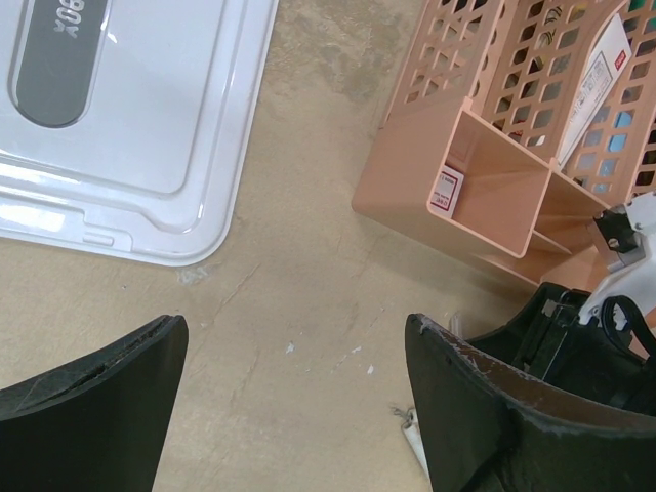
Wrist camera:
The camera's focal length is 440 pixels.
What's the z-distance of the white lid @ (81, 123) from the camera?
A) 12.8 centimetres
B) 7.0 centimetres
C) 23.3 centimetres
C
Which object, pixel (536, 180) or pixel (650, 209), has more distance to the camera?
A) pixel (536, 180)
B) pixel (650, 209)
A
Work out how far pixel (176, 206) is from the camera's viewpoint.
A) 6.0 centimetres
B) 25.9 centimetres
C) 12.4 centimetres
B
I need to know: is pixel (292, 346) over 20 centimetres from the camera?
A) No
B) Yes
B
